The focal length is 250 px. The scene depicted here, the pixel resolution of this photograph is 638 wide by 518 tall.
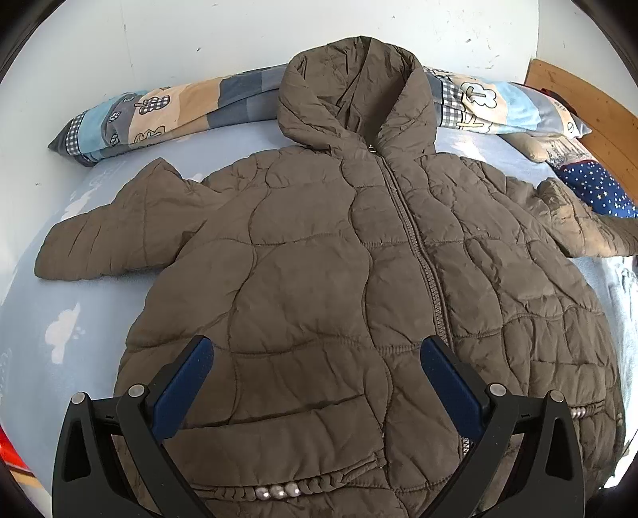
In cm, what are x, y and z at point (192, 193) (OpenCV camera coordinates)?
(-14.7, -8.5, 25.2)

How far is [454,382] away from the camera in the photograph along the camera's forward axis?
7.4cm

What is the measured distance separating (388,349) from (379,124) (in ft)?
1.371

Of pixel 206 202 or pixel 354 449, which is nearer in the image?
pixel 354 449

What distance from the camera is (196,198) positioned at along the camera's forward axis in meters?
0.248

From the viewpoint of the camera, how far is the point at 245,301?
6.72 inches

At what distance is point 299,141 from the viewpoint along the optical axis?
0.363 m

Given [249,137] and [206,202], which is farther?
[249,137]

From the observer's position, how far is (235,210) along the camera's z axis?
0.812 feet

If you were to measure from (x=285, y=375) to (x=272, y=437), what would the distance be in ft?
0.131

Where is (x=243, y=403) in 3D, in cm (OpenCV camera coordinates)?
(-4.6, 8.3, 12.7)

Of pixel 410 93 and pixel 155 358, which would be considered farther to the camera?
pixel 410 93

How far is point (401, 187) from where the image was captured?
28.4 cm

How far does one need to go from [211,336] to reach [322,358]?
77mm

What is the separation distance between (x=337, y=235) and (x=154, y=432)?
19.9cm

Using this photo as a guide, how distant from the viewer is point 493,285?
17.6 centimetres

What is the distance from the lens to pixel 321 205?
0.252m
